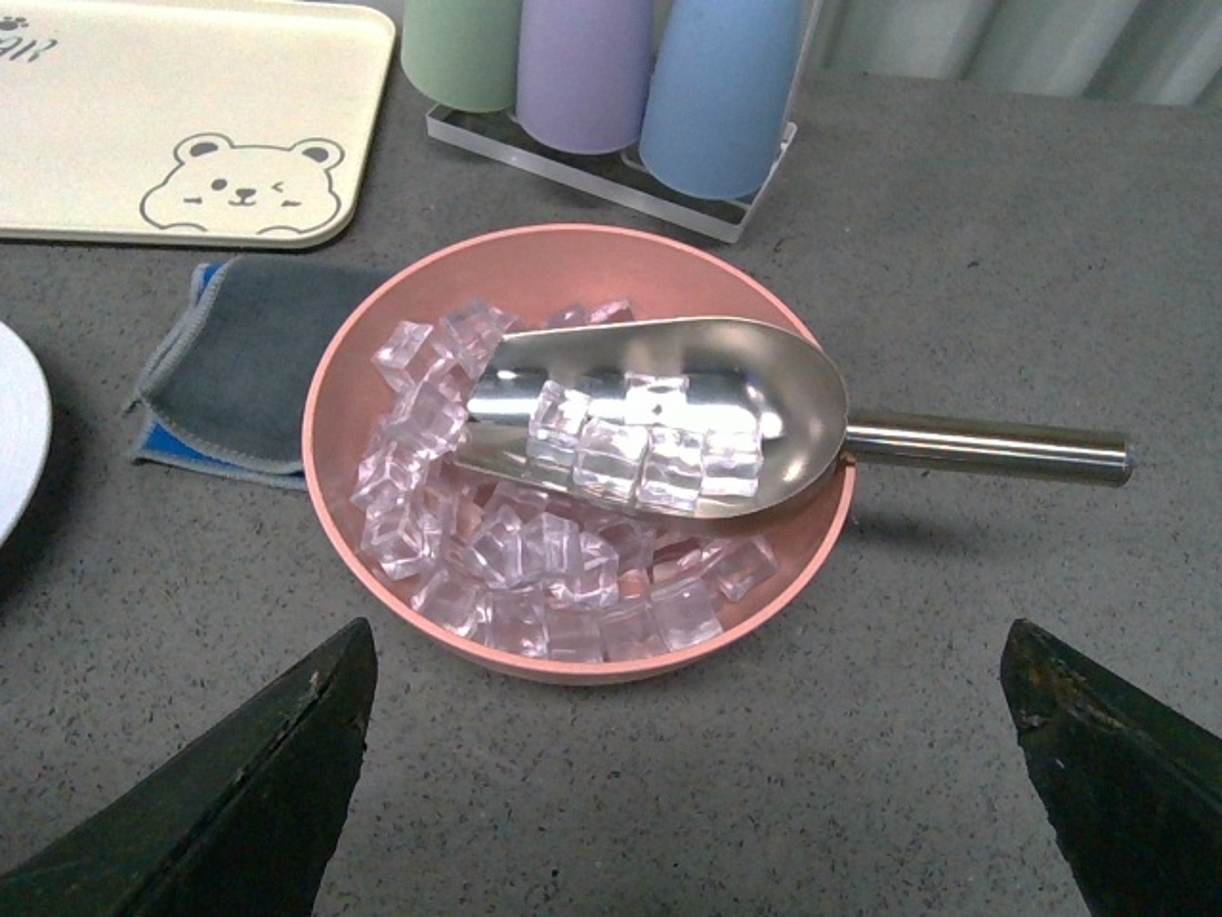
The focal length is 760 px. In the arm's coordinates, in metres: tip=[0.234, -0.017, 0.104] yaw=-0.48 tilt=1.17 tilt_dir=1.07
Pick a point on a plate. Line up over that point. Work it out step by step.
Plate: pixel (23, 383)
Spot straight below the gripper: (594, 889)
Error right in the picture ≈ -0.261 m
Error up in the picture ≈ 0.187 m
Picture right, in the arm's axes = (cos(yaw), sin(yaw)) = (cos(-0.48), sin(-0.48)) = (0.887, -0.462)
Picture up, in the arm's axes = (-sin(yaw), cos(yaw)) = (0.462, 0.887)
Move = error right * picture right + error up * picture up = -0.261 * (0.887, -0.462) + 0.187 * (0.462, 0.887) = (-0.145, 0.286) m
New position = tip + move = (0.234, -0.017) + (-0.145, 0.286) = (0.089, 0.269) m
Distance to move = sqrt((-0.145)^2 + 0.286^2) = 0.321 m
Already lined up (within 0.02 m)? 0.321 >= 0.02, so no
